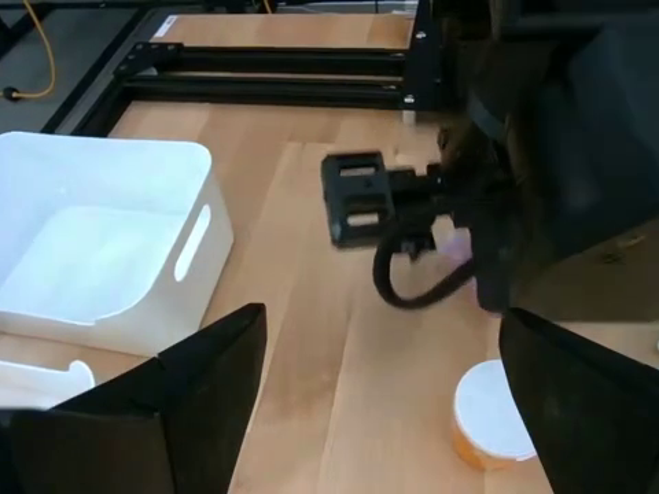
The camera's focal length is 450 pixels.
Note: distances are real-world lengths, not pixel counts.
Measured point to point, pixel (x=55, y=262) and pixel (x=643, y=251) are 40.9 centimetres apart.
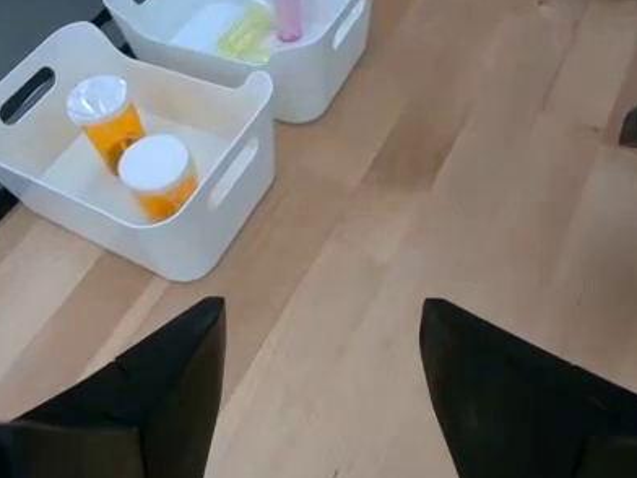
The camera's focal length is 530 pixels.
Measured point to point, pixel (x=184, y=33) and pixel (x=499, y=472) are 51.2 centimetres apart.
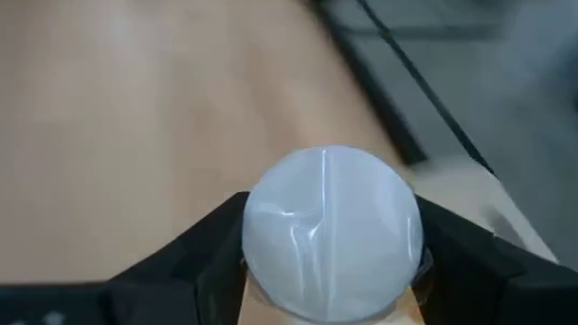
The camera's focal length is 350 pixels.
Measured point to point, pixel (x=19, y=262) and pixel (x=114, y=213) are 6.6 centimetres apart.
